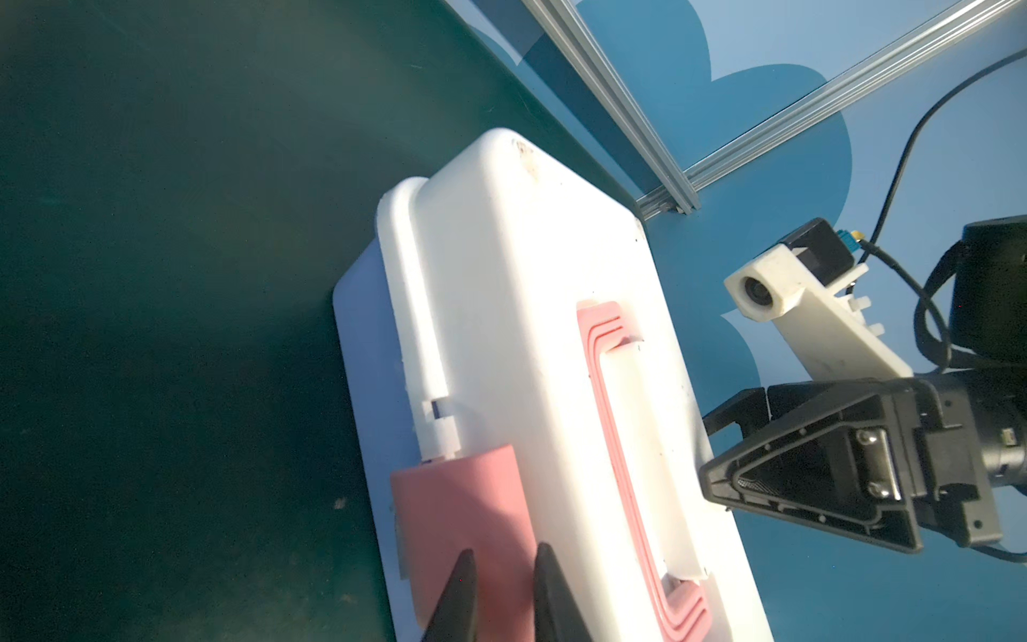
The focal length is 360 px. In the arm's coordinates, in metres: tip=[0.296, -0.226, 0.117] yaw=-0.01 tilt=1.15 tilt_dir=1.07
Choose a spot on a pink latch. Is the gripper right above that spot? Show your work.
Pink latch: pixel (455, 512)
Going straight down, the gripper lands at: (332, 548)
Gap right in the image ≈ -0.012 m (as if seen from straight overhead; perspective puts the point's pixel right of the landing spot)
Gap up in the image ≈ 0.008 m
Image right, in the arm's axes = (cos(yaw), sin(yaw)) = (cos(-0.01), sin(-0.01)) = (1.000, -0.010)
Image up, in the arm's axes = (-sin(yaw), cos(yaw)) = (0.010, 1.000)
Move = gap right × image right + gap up × image up = -0.012 × (1.000, -0.010) + 0.008 × (0.010, 1.000) = (-0.012, 0.008) m
Goal = tip + move = (0.296, -0.226) + (-0.012, 0.008) = (0.284, -0.218) m
Distance to move = √((-0.012)² + 0.008²) = 0.014 m
Lined up (within 0.02 m)? 0.014 < 0.02, so yes
